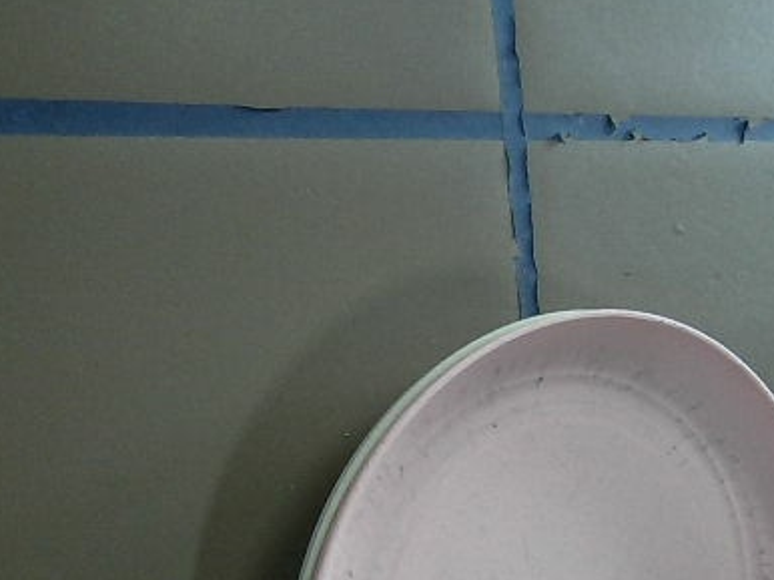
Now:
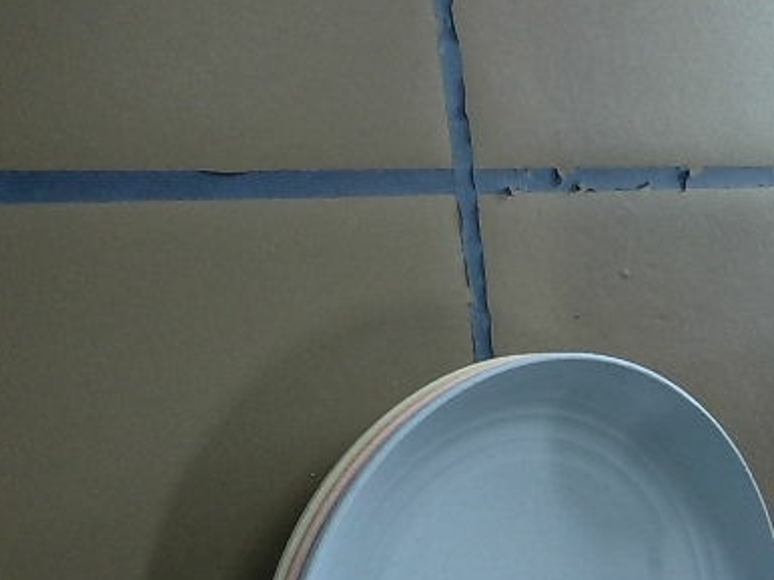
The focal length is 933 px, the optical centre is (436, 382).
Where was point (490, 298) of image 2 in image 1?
[536, 251]
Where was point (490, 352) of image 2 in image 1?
[536, 309]
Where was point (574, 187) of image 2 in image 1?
[628, 136]
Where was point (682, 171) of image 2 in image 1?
[741, 122]
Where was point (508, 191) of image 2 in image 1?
[558, 138]
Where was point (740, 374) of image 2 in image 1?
out of view
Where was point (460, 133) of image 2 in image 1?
[509, 74]
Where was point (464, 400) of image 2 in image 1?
[510, 357]
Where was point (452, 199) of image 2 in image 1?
[499, 145]
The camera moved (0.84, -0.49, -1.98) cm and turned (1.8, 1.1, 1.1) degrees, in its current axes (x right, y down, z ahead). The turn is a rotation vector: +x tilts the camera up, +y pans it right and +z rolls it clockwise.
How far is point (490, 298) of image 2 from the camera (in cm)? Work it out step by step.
Match in image 1: (536, 251)
Lens distortion: small
Without the rotation = (536, 251) rotated by (-1.8, -1.1, -1.1) degrees = (515, 279)
Disparity in x = 515 - 490 = 25 px
Pixels from centre = 515 - 436 = 79 px
Depth = (focal length × move right - pixels from centre × move ahead) / disparity = (933 × 0.84 - 79 × (-1.98)) / 25 = (783.72 - (-156.42)) / 25 = 940.14 / 25 = 37.6 cm
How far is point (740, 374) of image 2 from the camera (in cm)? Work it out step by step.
Match in image 1: out of view, so can't triangulate
Estimated depth ≈ 45.1 cm
